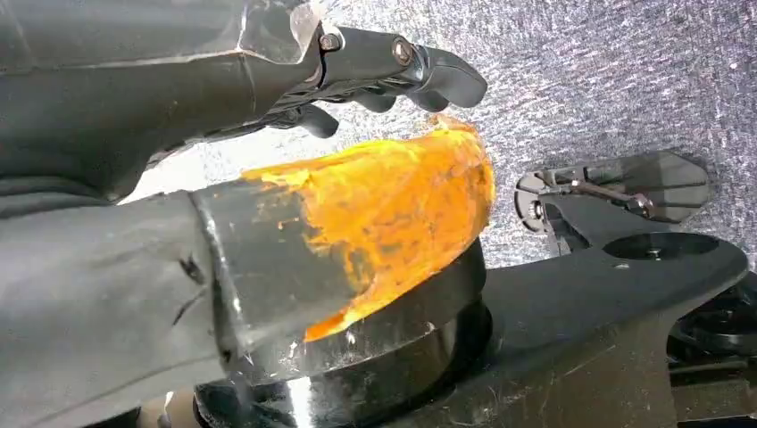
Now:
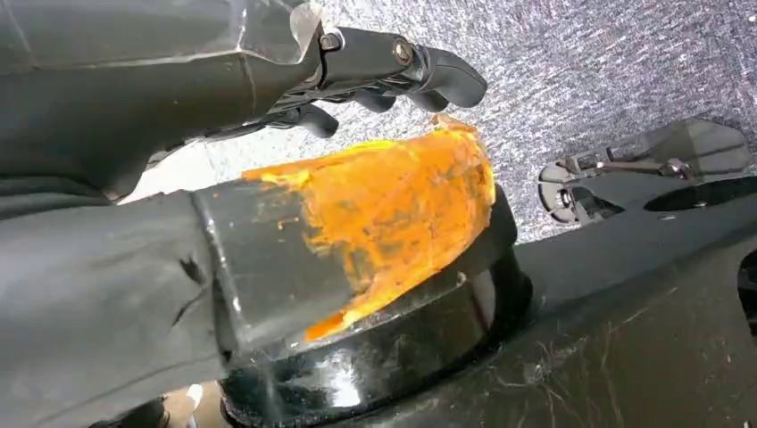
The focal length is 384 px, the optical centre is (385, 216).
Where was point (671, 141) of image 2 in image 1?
[643, 170]
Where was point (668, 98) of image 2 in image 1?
[646, 128]
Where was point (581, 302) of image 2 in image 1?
[532, 351]
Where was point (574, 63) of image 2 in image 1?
[566, 80]
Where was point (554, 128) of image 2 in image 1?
[538, 140]
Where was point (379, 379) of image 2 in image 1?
[346, 409]
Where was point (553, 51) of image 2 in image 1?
[548, 64]
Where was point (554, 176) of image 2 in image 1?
[531, 186]
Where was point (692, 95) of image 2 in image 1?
[669, 129]
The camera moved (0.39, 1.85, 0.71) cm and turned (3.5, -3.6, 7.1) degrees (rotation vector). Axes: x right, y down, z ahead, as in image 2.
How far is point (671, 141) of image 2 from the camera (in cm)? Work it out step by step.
Match in image 1: (643, 170)
Lens distortion: small
Corrected for the turn = (643, 170) rotated by (-3.5, 3.6, -7.1) degrees = (671, 158)
Parallax in y = 158 - 141 = 17 px
Pixels from centre = 158 - 216 = -58 px
Depth = (focal length * move down - pixels from centre * move ahead) / parallax = (384 * 1.85 - (-58) * 0.71) / 17 = (710.4 - (-41.18)) / 17 = 751.58 / 17 = 44.2 cm
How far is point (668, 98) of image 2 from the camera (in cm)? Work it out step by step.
Match in image 1: (646, 128)
Lens distortion: small
Corrected for the turn = (646, 128) rotated by (-3.5, 3.6, -7.1) degrees = (666, 115)
Parallax in y = 115 - 98 = 17 px
Pixels from centre = 115 - 216 = -101 px
Depth = (focal length * move down - pixels from centre * move ahead) / parallax = (384 * 1.85 - (-101) * 0.71) / 17 = (710.4 - (-71.71)) / 17 = 782.11 / 17 = 46.0 cm
